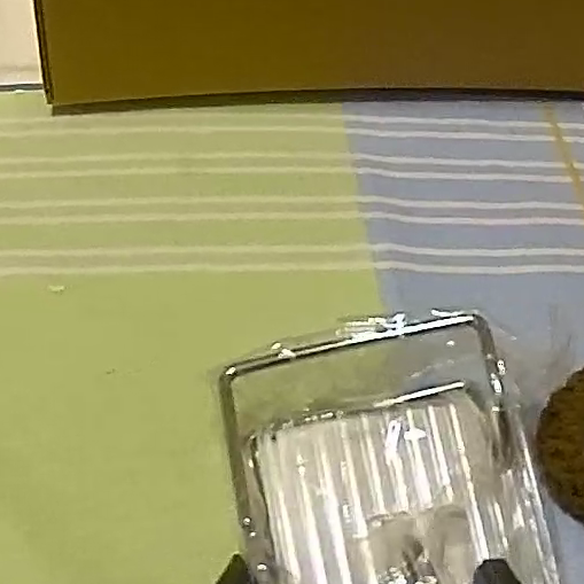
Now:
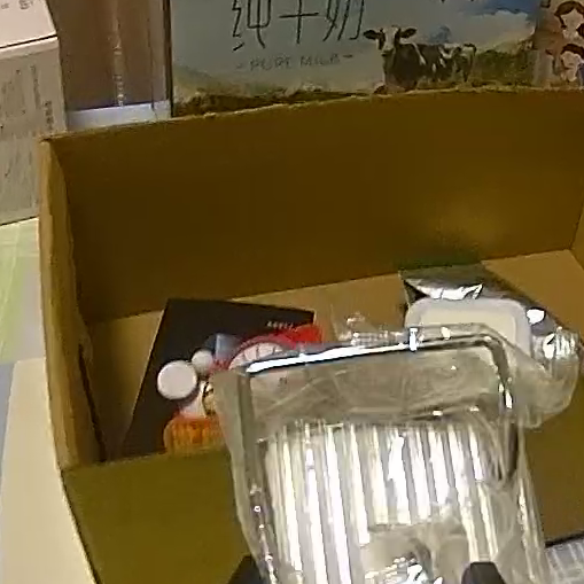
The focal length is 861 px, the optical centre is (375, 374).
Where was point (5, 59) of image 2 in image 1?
out of view
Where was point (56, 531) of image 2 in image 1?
out of view
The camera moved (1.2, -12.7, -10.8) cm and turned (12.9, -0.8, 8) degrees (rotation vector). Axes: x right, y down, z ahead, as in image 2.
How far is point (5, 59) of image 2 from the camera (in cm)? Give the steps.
In image 1: out of view, so can't triangulate
Depth by eye ≈ 45.7 cm
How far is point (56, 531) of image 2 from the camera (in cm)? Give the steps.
In image 1: out of view, so can't triangulate
Depth by eye ≈ 38.5 cm
